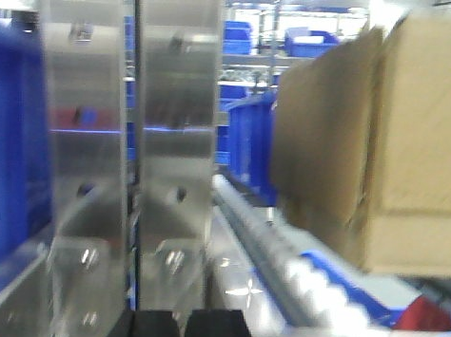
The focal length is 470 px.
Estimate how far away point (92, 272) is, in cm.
31.4
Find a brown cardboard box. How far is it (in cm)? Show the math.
Location: (380, 165)
Opposite edges: (380, 31), (380, 271)
Apparent size = 271 - 31 = 240 px
Actual size ~ 18.7 cm
Distance from the camera = focal length * actual size / apparent size = 470 * 18.7 / 240 = 36.6 cm
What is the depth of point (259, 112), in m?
0.777
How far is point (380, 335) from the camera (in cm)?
20.6
